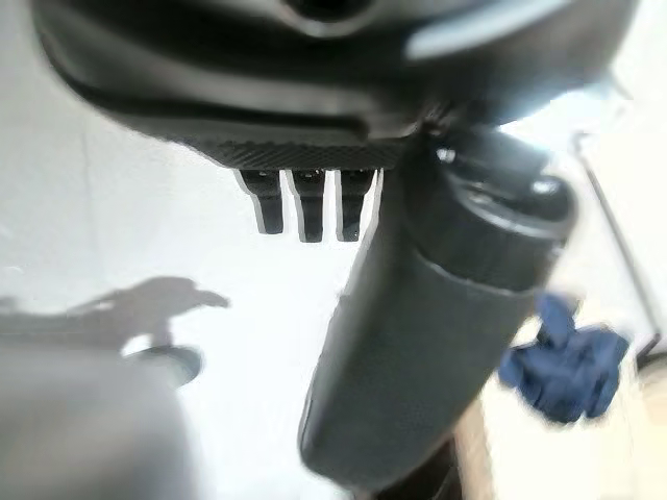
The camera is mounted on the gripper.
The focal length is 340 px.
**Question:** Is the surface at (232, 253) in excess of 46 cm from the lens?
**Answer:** yep

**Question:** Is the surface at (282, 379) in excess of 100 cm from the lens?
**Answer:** nope

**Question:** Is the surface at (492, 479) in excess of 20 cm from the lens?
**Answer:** yep

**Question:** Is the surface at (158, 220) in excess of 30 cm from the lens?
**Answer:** yep

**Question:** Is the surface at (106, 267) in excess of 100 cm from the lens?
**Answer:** nope

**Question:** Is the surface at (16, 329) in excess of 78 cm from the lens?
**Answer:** nope

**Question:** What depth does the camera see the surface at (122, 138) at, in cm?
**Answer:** 60.8 cm

